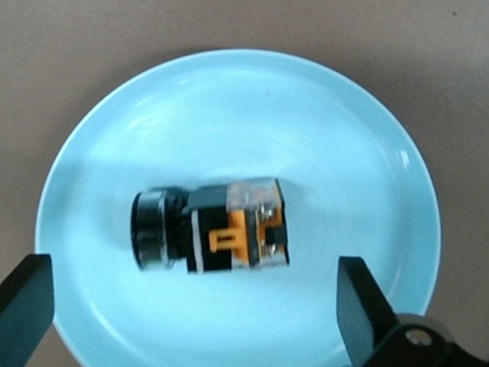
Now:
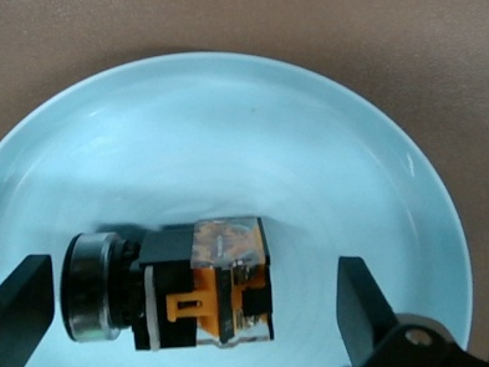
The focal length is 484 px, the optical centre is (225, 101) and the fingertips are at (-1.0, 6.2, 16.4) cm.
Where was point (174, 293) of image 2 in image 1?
[215, 230]
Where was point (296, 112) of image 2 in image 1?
[301, 94]
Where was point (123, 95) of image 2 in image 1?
[167, 85]
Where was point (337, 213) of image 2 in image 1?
[337, 173]
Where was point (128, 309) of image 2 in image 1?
[181, 243]
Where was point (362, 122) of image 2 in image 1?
[354, 101]
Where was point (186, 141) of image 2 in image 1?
[217, 119]
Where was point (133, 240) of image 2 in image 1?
[181, 196]
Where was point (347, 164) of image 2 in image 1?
[343, 135]
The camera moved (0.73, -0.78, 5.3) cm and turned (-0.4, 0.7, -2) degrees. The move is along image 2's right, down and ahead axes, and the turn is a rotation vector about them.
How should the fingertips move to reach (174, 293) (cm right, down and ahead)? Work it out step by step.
In image 1: (215, 230)
Lens distortion: small
Without the rotation = (215, 230) rotated by (0.4, -0.7, 2) degrees = (205, 226)
Shift in y = 226 - 293 = -67 px
Pixels from centre = 226 - 101 = 125 px
Depth = (focal length · move down - pixels from centre · move ahead) / shift = (484 · (-0.78) - 125 · 5.3) / (-67) = (-377.52 - 662.5) / (-67) = -1040.02 / (-67) = 15.5 cm
Right of the camera = (x - centre x) · depth / focal length = (174 - 225) · 15.5 / 484 = -1.6 cm
Down from the camera = (y - centre y) · depth / focal length = (293 - 101) · 15.5 / 484 = 6.1 cm
From the fingertips = (right, down, depth) - fingertips = (-1.6, 6.1, 15.5) - (-1.0, 6.2, 16.4) = (-0.6, -0.1, -0.9) cm
Between the fingers? yes
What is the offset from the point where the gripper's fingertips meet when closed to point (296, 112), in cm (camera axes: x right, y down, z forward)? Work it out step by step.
In image 1: (301, 94)
Lens distortion: small
Without the rotation = (301, 94) rotated by (0.4, -0.7, 2) degrees = (295, 93)
Shift in y = 93 - 112 = -19 px
Pixels from centre = 93 - 101 = -8 px
Depth = (focal length · move down - pixels from centre · move ahead) / shift = (484 · (-0.78) - (-8) · 5.3) / (-19) = (-377.52 - (-42.4)) / (-19) = -335.12 / (-19) = 17.6 cm
Right of the camera = (x - centre x) · depth / focal length = (296 - 225) · 17.6 / 484 = 2.6 cm
Down from the camera = (y - centre y) · depth / focal length = (112 - 101) · 17.6 / 484 = 0.4 cm
From the fingertips = (right, down, depth) - fingertips = (2.6, 0.4, 17.6) - (-1.0, 6.2, 16.4) = (3.6, -5.8, 1.2) cm
Between the fingers? no
